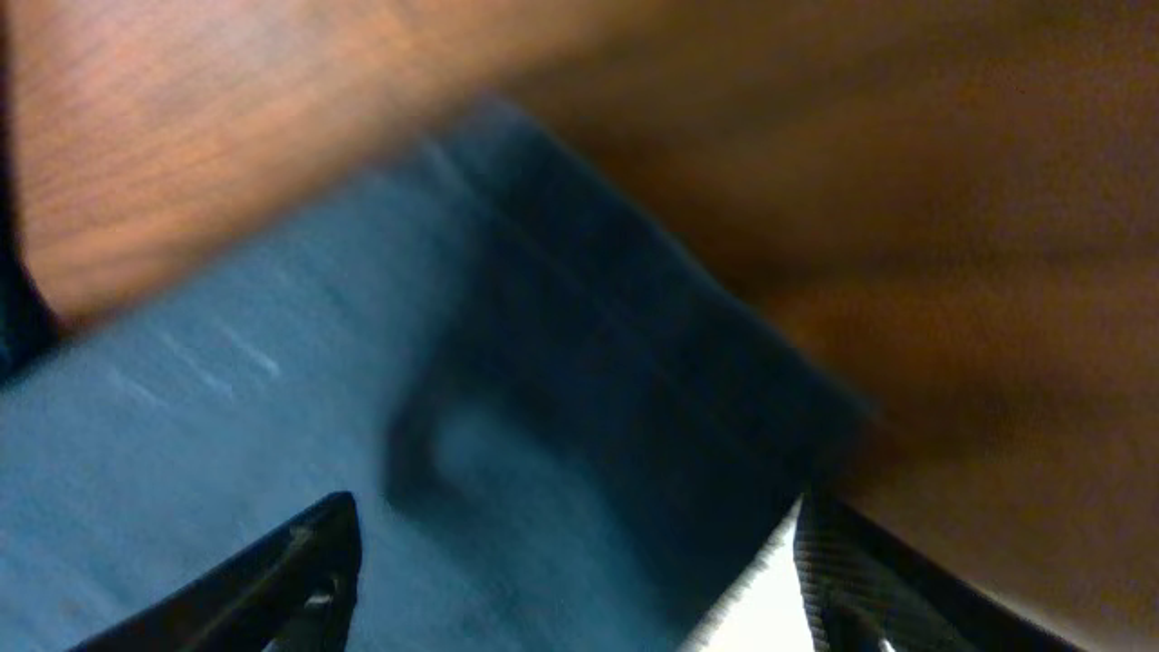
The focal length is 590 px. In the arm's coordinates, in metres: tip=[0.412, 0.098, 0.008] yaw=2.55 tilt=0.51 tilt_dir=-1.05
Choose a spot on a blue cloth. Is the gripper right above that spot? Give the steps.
Blue cloth: pixel (464, 352)
Going straight down, the gripper lands at: (613, 495)
Gap right in the image ≈ -0.033 m
Gap up in the image ≈ 0.024 m
Image right, in the arm's axes = (cos(yaw), sin(yaw)) = (cos(2.55), sin(2.55)) = (-0.830, 0.558)
Image up, in the arm's axes = (-sin(yaw), cos(yaw)) = (-0.558, -0.830)
Move = gap right × image right + gap up × image up = -0.033 × (-0.830, 0.558) + 0.024 × (-0.558, -0.830) = (0.014, -0.038) m
New position = tip + move = (0.412, 0.098) + (0.014, -0.038) = (0.426, 0.060) m
Length of the move = √(0.014² + (-0.038)²) = 0.040 m
Lined up (within 0.02 m)? 0.040 ≥ 0.02, so no
